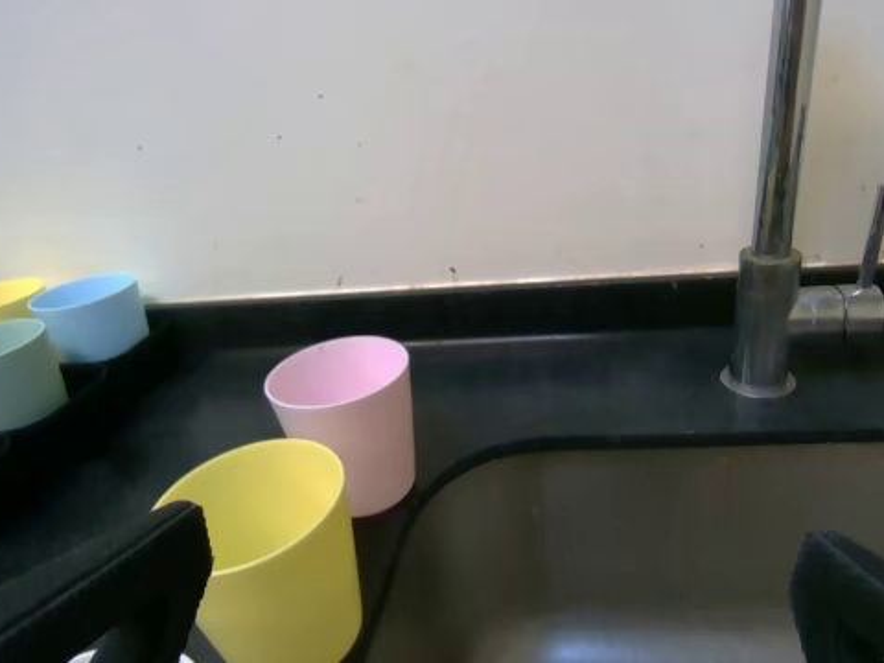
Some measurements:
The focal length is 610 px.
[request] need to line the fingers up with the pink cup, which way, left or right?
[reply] left
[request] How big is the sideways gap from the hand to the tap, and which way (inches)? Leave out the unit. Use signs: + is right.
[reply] 6.1
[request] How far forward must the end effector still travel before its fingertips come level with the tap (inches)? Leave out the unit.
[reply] 11.3
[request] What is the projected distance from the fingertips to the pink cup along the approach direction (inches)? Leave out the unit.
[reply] 6.6
